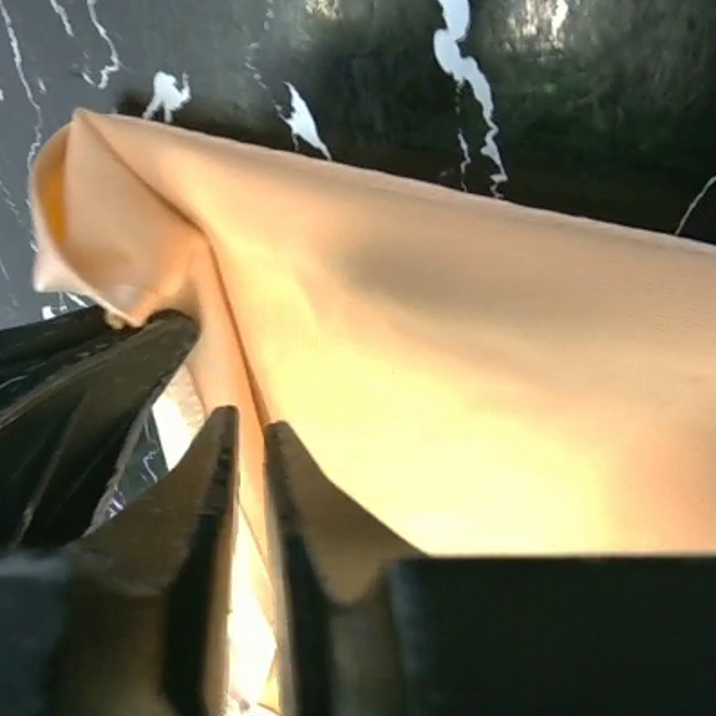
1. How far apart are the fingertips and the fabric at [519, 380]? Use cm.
5.6 cm.
